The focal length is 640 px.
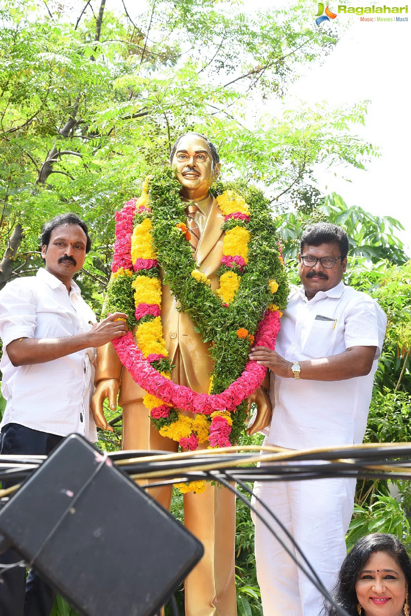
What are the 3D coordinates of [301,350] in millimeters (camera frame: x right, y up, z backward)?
(617, -272, -4062)

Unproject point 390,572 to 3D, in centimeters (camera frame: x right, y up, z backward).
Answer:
(91, -131, -313)

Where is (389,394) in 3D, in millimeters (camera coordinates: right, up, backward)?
(1971, -923, -6789)

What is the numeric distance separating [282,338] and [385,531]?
2192 millimetres

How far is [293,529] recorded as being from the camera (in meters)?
3.95

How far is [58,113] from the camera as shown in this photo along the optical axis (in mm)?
9289

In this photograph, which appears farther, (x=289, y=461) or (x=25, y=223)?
(x=25, y=223)

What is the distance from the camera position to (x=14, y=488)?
4.69 feet

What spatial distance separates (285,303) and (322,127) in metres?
4.91

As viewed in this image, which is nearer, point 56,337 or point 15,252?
point 56,337

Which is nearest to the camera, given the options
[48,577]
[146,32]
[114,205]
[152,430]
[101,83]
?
[48,577]

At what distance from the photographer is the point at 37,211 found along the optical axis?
289 inches

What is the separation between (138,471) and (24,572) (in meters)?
2.43

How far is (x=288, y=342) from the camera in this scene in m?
4.16

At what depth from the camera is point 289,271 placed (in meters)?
6.93

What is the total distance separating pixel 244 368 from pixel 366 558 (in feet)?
3.91

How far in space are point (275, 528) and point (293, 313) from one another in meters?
1.43

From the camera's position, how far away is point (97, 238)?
7133 millimetres

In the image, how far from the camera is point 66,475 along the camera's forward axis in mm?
1397

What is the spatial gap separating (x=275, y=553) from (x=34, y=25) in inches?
276

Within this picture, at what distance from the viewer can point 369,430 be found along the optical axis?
22.3ft

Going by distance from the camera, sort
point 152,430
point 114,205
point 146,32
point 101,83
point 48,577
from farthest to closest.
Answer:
1. point 146,32
2. point 101,83
3. point 114,205
4. point 152,430
5. point 48,577

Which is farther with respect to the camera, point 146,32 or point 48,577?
point 146,32
